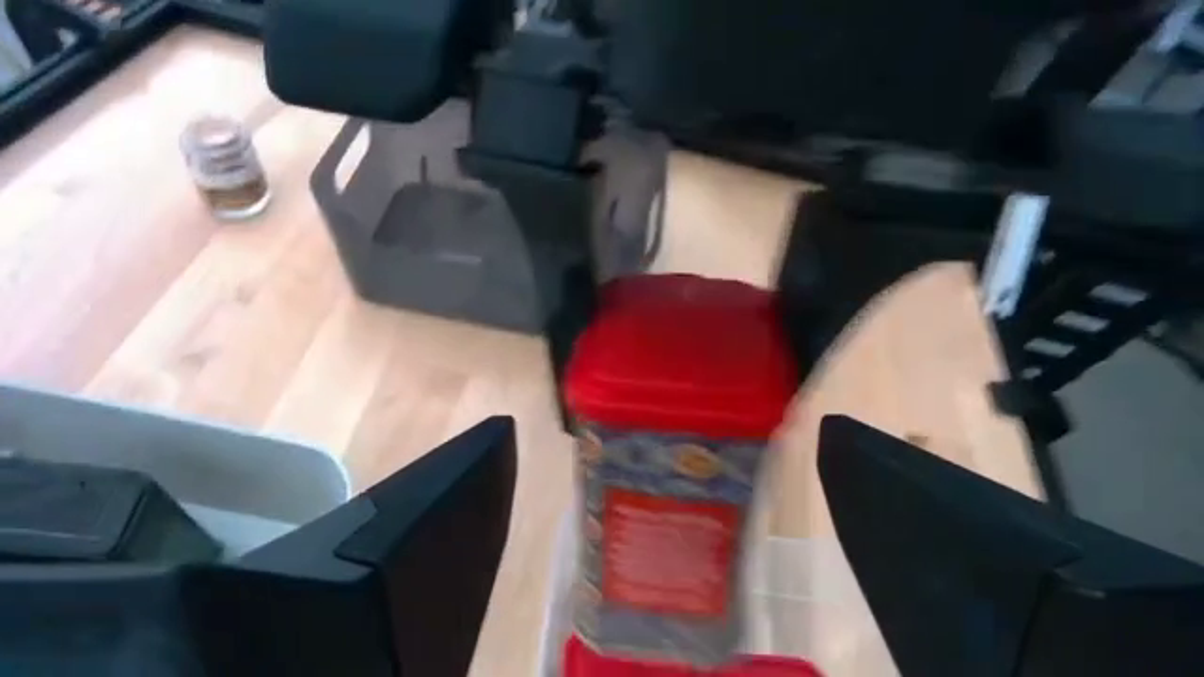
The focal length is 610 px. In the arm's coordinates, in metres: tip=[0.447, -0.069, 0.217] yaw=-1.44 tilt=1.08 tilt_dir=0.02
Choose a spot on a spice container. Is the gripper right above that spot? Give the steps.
Spice container: at (674, 452)
Going straight down, the gripper lands at: (629, 516)
Offset right in the picture ≈ 0.006 m
Offset up in the picture ≈ 0.007 m
Picture right, in the arm's axes = (cos(yaw), sin(yaw)) = (cos(-1.44), sin(-1.44)) = (0.130, -0.991)
Picture up, in the arm's axes = (-sin(yaw), cos(yaw)) = (0.991, 0.130)
Move = offset right × picture right + offset up × picture up = 0.006 × (0.130, -0.991) + 0.007 × (0.991, 0.130) = (0.008, -0.005) m
Target = tip + move = (0.447, -0.069) + (0.008, -0.005) = (0.455, -0.074) m
Length of the move = √(0.008² + (-0.005)²) = 0.009 m
Lined up (within 0.02 m)? 0.009 < 0.02, so yes
